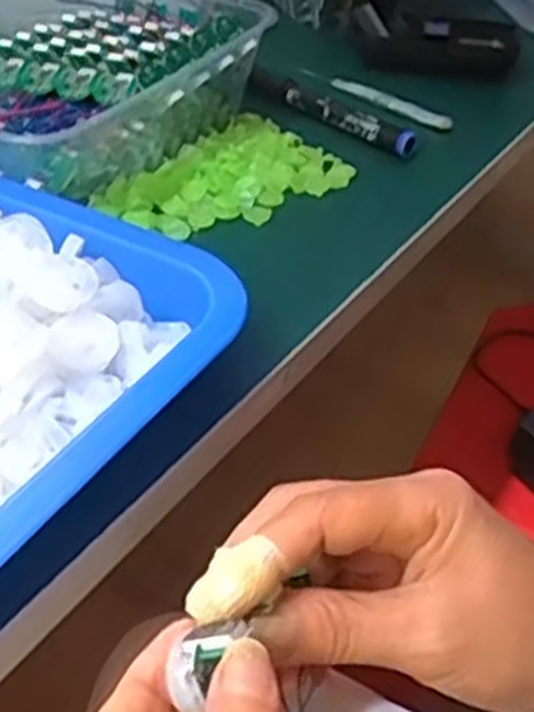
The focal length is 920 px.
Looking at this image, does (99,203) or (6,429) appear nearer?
(6,429)

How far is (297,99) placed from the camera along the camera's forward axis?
1.832 ft

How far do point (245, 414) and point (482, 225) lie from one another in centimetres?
133.8

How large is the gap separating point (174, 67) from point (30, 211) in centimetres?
12.9

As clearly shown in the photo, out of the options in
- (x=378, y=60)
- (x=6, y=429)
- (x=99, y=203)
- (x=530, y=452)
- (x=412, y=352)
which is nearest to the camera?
(x=6, y=429)

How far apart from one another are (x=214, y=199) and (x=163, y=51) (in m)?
0.085

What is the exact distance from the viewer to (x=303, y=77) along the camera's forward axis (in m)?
0.590

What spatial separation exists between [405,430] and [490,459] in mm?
629

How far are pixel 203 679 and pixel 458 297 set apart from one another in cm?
143.7

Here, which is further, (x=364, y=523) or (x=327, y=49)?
(x=327, y=49)

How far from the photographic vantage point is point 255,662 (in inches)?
9.85

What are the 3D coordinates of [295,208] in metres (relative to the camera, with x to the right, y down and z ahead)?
(0.015, -0.077, 0.484)

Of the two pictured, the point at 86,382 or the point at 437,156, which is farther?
the point at 437,156

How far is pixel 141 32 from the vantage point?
50.9cm

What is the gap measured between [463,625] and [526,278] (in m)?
1.471

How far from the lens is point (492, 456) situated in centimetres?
72.8

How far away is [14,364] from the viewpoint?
340 millimetres

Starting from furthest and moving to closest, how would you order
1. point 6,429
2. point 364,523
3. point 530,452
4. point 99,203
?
point 530,452, point 99,203, point 6,429, point 364,523

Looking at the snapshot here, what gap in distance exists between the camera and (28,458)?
12.40 inches

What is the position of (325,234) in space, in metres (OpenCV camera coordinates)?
(0.030, -0.063, 0.478)

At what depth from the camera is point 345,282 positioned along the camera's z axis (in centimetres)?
46.1

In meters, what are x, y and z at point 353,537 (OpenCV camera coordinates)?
(0.026, 0.055, 0.278)

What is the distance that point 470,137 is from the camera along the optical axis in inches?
22.11
